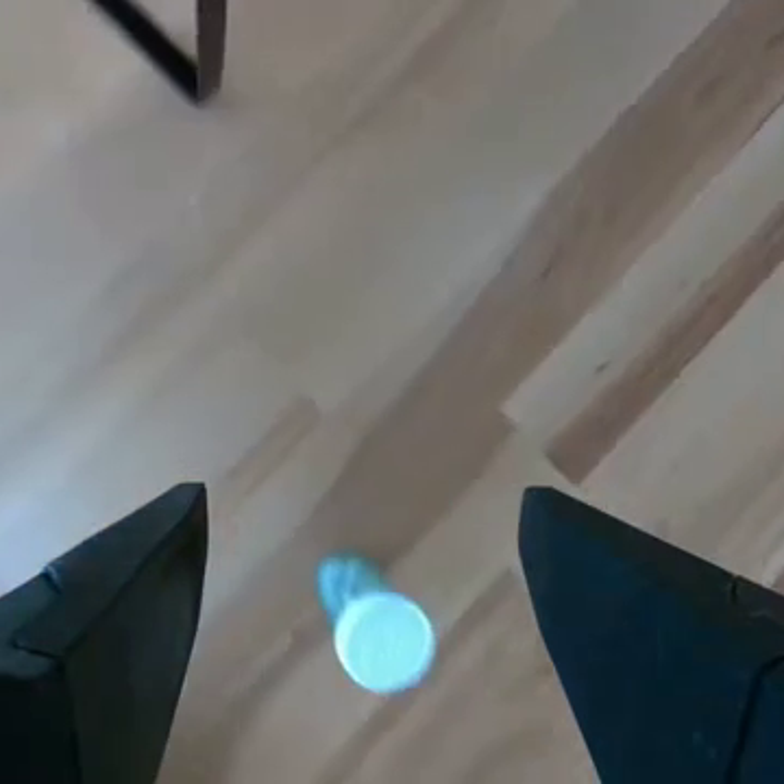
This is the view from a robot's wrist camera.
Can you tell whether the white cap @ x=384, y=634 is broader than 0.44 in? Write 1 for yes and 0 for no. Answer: 1
